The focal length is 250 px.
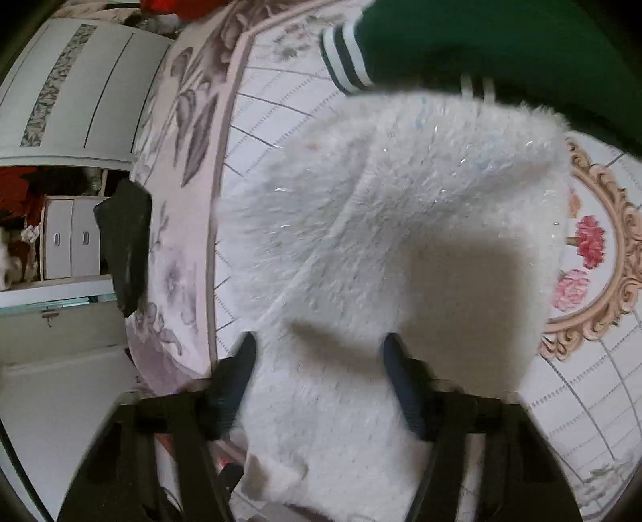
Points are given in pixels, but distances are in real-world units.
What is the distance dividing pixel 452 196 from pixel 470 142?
4.3 cm

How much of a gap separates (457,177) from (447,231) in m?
0.037

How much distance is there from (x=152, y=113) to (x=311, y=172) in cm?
58.7

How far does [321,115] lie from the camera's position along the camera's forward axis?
0.615 feet

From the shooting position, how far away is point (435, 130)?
0.139m

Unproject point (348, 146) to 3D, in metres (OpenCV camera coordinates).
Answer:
(0.021, -0.099, 0.174)

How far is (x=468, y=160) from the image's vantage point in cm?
13.1

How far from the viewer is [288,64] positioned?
8.09 inches

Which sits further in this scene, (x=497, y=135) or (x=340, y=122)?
(x=340, y=122)

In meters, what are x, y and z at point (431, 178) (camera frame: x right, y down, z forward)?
(0.074, -0.063, 0.145)

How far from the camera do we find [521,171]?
4.34 inches

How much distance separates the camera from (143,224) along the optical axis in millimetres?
348

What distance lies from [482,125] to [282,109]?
18.9 centimetres

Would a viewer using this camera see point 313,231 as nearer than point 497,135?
No

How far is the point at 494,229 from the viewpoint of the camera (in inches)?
4.97

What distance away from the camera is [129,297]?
35.3 centimetres

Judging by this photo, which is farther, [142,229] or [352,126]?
[142,229]

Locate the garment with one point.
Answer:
(381,249)
